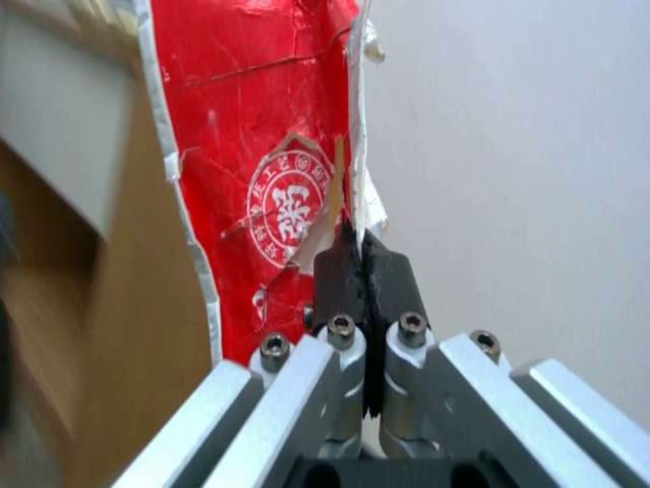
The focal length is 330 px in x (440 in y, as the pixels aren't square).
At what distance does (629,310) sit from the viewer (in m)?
0.464

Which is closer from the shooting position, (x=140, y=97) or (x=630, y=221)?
(x=140, y=97)

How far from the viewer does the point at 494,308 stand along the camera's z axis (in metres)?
0.546

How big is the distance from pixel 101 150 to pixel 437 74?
0.521 meters

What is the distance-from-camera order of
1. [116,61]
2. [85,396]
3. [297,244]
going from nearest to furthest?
[297,244]
[116,61]
[85,396]

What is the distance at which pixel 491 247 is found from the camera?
1.796 ft

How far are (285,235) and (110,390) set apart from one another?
1.378ft

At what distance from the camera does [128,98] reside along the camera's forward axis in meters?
0.358

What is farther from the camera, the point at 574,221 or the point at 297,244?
the point at 574,221

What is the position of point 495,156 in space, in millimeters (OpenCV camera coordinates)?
(279, -110, 542)

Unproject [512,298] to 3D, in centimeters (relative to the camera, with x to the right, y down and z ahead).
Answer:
(30.3, 6.5, 53.3)

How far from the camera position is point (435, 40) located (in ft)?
1.911

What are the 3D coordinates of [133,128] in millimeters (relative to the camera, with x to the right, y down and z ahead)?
(-219, -100, 371)

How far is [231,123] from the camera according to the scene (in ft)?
0.521

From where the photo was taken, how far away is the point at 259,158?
0.163m

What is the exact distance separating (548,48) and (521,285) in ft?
0.907

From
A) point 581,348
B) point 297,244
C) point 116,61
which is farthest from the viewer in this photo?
point 581,348

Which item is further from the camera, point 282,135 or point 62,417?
point 62,417

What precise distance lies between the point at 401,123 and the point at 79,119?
1.627ft

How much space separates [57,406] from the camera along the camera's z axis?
17.28 inches

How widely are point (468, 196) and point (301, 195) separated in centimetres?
47.8

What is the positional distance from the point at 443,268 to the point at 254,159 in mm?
491

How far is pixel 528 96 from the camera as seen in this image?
1.695 ft
